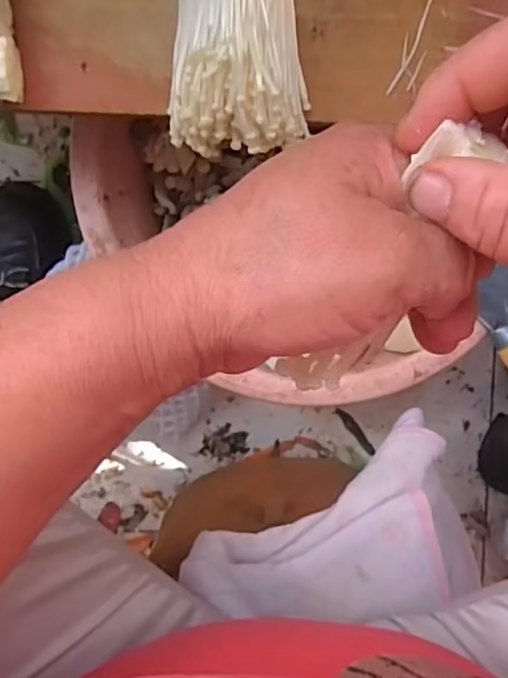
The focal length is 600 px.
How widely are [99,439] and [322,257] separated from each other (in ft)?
0.294

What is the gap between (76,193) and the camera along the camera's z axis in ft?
1.600

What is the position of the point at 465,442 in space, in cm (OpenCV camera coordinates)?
(24.3, 11.9, 68.2)

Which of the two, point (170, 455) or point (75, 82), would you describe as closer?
point (75, 82)

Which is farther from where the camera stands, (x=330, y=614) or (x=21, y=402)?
(x=330, y=614)

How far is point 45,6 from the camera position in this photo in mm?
371

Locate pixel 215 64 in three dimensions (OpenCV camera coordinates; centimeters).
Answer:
(-2.1, -14.9, 32.8)

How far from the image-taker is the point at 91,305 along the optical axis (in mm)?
170

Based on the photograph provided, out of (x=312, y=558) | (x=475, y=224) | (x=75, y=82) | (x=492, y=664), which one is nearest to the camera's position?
(x=475, y=224)

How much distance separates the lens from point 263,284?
168mm

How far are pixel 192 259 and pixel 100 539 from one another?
0.801 feet

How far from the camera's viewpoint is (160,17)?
0.366 meters

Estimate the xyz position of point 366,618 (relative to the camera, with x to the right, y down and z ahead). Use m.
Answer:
(0.083, 0.206, 0.440)

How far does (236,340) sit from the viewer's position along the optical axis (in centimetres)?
17.7

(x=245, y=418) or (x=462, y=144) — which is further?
(x=245, y=418)

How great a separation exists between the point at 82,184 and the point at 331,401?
0.887ft

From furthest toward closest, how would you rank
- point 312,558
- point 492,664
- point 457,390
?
1. point 457,390
2. point 312,558
3. point 492,664

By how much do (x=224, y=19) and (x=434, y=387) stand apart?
0.468 metres

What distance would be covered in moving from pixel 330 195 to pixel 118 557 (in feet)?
0.922

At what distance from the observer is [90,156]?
48.2 cm

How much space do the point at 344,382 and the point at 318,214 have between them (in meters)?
0.356

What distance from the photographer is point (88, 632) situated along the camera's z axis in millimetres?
320

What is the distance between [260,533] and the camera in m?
0.446
